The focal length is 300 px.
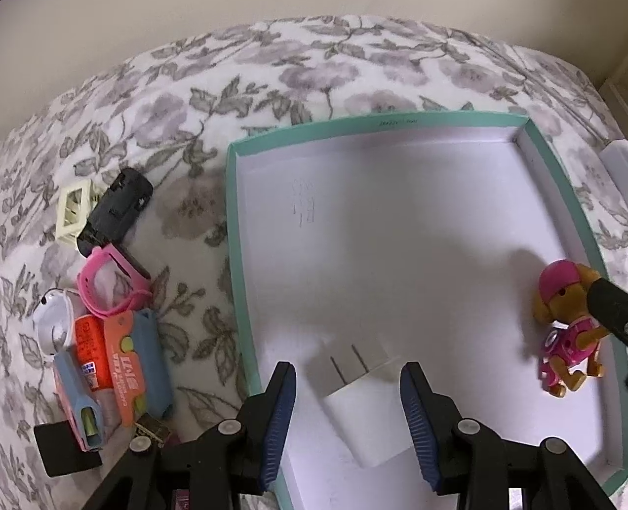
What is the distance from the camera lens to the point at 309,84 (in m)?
0.236

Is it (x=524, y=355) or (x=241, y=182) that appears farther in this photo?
(x=241, y=182)

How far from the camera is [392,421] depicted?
0.117m

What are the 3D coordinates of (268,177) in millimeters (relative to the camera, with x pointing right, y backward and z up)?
(-31, -199, 52)

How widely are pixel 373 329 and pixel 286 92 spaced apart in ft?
0.667

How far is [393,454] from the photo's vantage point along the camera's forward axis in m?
0.112

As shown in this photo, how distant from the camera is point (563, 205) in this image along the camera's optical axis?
0.163 m

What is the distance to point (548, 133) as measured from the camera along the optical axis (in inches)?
8.21

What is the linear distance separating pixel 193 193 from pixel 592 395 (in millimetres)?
317

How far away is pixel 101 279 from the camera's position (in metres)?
0.188

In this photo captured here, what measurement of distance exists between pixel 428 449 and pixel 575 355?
0.118 metres

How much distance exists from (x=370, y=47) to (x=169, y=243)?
10.43 inches

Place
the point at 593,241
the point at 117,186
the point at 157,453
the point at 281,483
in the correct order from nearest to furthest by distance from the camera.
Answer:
the point at 157,453 < the point at 281,483 < the point at 593,241 < the point at 117,186

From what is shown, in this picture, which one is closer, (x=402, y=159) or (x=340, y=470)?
(x=340, y=470)

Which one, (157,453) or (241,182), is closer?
(157,453)

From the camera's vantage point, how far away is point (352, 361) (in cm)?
15.0

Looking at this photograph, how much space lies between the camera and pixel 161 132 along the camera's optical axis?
0.234 metres

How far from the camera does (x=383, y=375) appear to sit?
0.124m

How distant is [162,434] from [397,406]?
0.121 m

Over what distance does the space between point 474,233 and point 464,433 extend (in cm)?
14.1

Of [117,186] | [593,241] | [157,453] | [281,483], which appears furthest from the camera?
[117,186]

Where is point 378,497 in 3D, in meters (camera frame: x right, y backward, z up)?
(0.032, -0.122, -0.130)

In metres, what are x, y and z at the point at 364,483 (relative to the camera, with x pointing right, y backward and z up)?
(0.024, -0.127, -0.121)
